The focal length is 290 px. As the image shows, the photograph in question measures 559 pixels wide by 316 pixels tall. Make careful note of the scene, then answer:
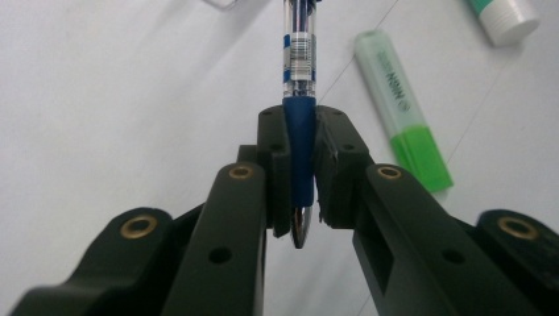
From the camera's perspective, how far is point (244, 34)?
22.4 cm

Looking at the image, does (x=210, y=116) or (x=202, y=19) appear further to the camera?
(x=202, y=19)

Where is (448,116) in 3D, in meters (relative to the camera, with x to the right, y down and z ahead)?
(0.114, -0.027, 0.189)

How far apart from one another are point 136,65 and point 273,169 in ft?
0.651

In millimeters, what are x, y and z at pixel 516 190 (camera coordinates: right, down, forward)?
(144, 20, 171)

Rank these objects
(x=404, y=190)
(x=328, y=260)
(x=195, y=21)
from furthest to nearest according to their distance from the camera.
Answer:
(x=195, y=21) > (x=328, y=260) > (x=404, y=190)

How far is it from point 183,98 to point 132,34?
7.9 centimetres

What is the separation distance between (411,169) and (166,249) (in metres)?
0.151

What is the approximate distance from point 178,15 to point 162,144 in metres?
0.115

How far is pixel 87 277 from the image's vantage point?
49mm

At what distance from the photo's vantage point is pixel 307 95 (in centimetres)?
9.2

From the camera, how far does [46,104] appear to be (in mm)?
218

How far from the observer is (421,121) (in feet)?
0.580

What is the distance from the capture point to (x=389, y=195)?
0.066 m

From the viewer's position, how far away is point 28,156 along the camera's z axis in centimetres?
20.4

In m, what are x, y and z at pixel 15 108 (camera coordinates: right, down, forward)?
(-0.203, -0.038, 0.219)

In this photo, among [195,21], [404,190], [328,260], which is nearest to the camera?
[404,190]

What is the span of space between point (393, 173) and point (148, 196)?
163 mm

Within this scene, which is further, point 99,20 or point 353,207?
point 99,20

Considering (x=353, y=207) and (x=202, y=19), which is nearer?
(x=353, y=207)

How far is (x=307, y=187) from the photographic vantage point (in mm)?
98

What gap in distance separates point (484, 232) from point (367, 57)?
6.30 inches

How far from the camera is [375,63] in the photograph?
0.192 m
